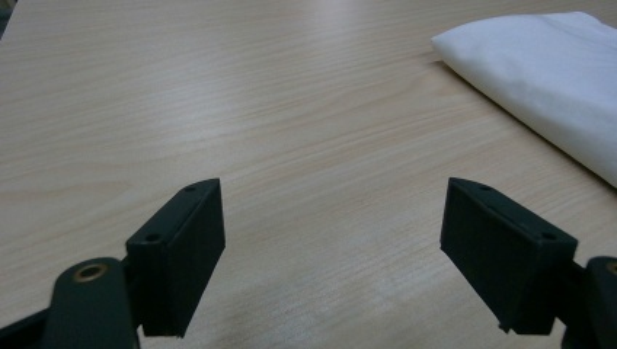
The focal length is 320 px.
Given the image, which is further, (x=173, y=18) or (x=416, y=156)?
(x=173, y=18)

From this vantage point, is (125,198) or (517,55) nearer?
(125,198)

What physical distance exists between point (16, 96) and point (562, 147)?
339 mm

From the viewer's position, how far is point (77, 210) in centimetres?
14.5

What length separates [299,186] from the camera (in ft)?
0.520

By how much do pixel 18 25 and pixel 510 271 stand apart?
1.318ft

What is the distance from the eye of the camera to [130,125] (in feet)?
0.618

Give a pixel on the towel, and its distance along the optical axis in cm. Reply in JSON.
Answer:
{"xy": [553, 71], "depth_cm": 19.1}

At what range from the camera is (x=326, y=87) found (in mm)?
222

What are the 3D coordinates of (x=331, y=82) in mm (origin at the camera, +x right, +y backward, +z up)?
(16, -228, 67)

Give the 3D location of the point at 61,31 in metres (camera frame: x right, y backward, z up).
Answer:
(-0.217, -0.275, 0.126)

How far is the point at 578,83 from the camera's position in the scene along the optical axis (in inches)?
7.14

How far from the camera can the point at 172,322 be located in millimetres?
69

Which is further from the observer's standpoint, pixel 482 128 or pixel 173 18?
pixel 173 18

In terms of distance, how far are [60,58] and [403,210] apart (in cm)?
27.5

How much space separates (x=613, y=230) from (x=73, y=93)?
313 millimetres

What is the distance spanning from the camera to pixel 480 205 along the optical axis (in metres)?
0.082

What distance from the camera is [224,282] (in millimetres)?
123
